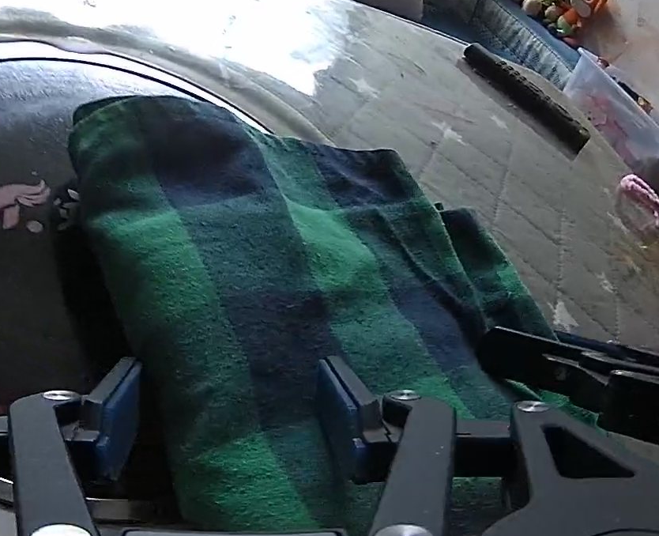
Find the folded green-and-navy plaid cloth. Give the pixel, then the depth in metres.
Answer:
[276,273], 0.184 metres

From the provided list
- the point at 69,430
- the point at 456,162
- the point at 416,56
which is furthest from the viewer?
the point at 416,56

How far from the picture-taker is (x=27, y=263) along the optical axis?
188 millimetres

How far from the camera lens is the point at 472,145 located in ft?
1.427

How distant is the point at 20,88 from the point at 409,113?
0.889ft

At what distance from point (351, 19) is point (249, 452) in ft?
1.515

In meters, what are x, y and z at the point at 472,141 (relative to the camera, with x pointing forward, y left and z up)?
(0.441, -0.113, 0.096)

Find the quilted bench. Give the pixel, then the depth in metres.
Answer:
[387, 44], 0.510 metres

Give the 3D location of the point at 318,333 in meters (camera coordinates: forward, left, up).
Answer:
(0.180, 0.003, -0.020)

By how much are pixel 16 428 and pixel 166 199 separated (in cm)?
11.3

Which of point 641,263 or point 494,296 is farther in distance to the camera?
point 641,263

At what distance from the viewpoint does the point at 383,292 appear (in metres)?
0.219

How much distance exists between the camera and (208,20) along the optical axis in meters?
0.374

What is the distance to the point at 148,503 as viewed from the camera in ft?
0.504

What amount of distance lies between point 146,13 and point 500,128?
1.023 feet

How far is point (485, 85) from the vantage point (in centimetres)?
56.5

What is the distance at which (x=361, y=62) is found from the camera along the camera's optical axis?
444 millimetres

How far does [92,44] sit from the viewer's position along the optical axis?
29.5 centimetres

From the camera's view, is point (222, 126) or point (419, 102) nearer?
point (222, 126)
